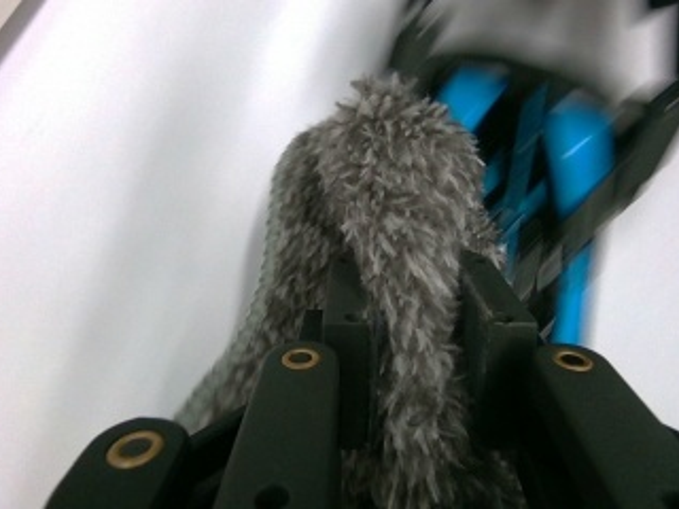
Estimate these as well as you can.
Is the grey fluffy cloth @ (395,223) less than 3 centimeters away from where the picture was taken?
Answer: No
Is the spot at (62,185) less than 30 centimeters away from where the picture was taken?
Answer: Yes
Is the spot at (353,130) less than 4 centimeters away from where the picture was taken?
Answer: No
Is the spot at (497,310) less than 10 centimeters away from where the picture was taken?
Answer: Yes
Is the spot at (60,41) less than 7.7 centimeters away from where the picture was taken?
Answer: No
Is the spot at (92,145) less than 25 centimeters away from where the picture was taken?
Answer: Yes
